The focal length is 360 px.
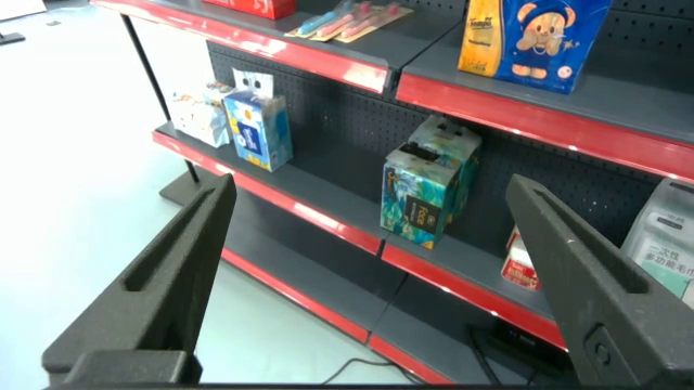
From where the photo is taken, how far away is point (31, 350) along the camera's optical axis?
3.611 feet

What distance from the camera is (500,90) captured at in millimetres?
480

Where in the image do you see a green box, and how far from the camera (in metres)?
(428, 184), 0.667 metres

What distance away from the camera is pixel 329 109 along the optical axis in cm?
102.1

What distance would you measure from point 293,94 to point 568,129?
795 mm

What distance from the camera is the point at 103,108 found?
2125 mm

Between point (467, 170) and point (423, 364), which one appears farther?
point (423, 364)

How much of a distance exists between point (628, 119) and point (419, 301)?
2.521 ft

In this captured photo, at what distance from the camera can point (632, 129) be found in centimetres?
41.0

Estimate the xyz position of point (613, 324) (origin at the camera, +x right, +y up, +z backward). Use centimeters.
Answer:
(5.8, -2.7, -7.6)

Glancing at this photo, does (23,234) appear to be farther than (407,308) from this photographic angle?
Yes

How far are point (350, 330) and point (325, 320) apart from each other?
11.0 cm

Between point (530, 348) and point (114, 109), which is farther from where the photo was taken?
point (114, 109)

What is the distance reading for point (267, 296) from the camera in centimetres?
120.0

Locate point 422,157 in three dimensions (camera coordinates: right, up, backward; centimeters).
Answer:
(15.4, 8.5, -70.2)

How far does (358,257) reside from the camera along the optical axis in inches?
46.78

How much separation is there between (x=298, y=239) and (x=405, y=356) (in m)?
0.516

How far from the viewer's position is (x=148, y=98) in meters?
2.203
